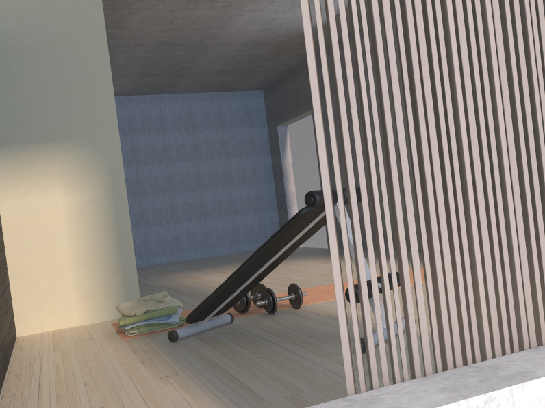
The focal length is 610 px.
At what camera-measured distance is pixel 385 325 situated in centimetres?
283

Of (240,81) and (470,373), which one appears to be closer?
(470,373)

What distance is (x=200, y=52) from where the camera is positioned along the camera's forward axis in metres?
7.80

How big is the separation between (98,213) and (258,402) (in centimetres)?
279

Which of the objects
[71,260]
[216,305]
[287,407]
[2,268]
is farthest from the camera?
[71,260]

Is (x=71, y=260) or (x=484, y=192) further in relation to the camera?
(x=71, y=260)

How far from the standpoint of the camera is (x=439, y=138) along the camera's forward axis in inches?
58.2

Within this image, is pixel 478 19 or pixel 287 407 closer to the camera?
pixel 478 19

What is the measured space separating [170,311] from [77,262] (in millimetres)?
1066

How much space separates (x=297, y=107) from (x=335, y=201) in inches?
263

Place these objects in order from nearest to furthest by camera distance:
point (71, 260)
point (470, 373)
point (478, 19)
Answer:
point (470, 373)
point (478, 19)
point (71, 260)

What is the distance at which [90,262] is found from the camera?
4551 mm

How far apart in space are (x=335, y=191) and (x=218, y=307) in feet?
3.53

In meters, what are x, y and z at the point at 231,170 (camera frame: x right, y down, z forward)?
(-0.69, -0.57, 10.45)

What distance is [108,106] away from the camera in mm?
4651

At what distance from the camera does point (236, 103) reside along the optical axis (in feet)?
34.6

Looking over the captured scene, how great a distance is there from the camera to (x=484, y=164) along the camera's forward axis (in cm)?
150

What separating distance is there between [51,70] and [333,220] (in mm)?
3771

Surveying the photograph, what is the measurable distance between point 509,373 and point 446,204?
1.39ft

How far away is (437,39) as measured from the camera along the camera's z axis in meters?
1.50

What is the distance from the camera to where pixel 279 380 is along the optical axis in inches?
95.2

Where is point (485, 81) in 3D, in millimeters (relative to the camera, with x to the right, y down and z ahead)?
(532, -306, 1508)

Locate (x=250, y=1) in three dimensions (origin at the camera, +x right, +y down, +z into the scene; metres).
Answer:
(-0.21, -2.02, 6.14)
